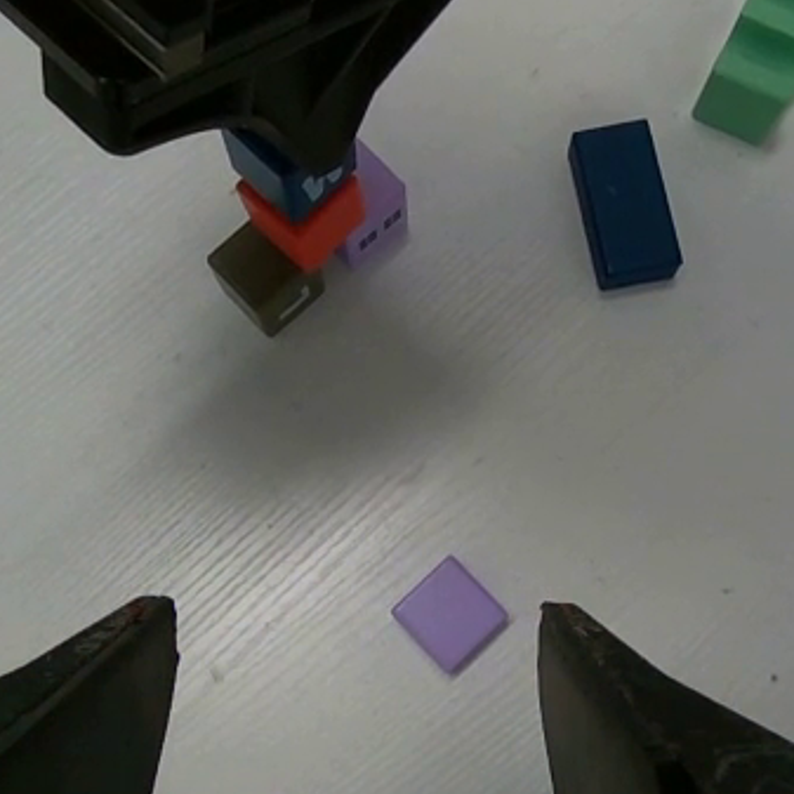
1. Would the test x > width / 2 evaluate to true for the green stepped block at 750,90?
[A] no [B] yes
B
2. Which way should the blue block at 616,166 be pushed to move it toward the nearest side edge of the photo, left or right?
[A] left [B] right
B
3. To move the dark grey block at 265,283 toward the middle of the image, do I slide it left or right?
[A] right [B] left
A
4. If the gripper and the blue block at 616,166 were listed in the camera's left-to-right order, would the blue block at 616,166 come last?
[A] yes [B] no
A
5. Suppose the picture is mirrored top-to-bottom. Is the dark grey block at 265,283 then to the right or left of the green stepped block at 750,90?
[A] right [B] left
B
